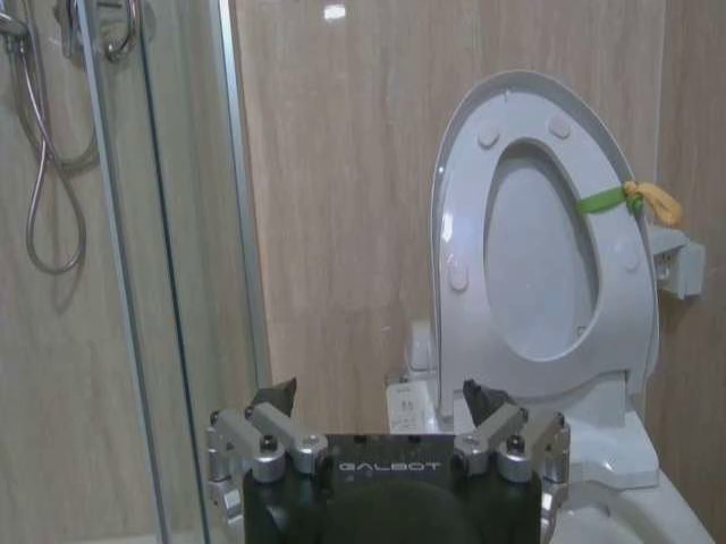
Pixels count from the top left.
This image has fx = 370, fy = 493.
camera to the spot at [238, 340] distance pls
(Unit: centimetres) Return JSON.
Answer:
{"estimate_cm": 93.5}
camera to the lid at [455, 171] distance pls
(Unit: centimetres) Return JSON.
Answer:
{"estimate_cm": 68.3}
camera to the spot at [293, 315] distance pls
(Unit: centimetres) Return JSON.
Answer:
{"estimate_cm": 97.5}
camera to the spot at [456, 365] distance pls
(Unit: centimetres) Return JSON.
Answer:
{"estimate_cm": 65.8}
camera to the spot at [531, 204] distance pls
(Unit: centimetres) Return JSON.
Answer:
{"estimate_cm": 70.2}
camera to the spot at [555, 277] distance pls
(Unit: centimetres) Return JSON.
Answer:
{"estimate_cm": 68.4}
